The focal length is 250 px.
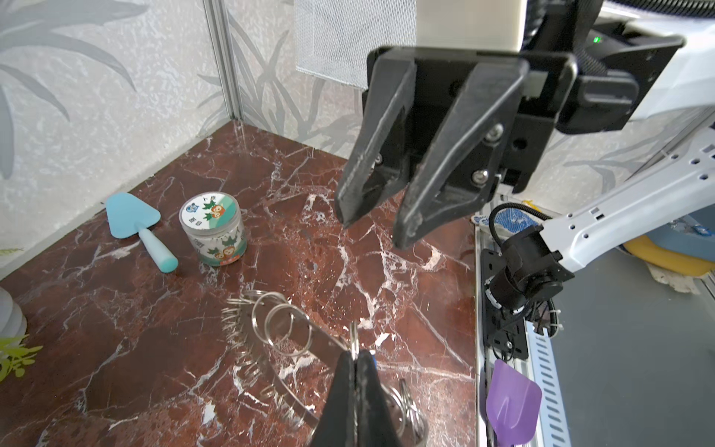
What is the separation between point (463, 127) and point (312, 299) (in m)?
0.38

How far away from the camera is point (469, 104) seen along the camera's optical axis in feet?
0.33

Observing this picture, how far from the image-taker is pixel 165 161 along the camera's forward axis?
58.2 centimetres

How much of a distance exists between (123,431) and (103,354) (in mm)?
99

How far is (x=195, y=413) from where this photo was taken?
0.31 m

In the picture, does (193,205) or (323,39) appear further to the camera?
(323,39)

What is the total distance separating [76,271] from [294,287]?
33.3 cm

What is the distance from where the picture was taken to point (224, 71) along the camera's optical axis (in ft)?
2.22

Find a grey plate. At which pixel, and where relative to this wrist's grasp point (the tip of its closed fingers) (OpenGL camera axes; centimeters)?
[321,348], offset (-5.1, -12.6, -28.1)

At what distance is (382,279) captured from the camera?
0.47 metres

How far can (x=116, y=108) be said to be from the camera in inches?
18.91

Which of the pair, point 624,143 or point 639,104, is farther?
point 624,143

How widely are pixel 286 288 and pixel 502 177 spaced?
36.9cm

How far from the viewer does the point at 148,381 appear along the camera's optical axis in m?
0.32

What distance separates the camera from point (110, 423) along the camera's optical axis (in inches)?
11.43

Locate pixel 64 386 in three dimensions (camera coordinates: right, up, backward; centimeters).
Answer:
(-35.3, -18.5, -30.4)

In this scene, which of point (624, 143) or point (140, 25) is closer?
point (140, 25)

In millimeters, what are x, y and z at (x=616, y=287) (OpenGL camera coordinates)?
(555, -129, -535)
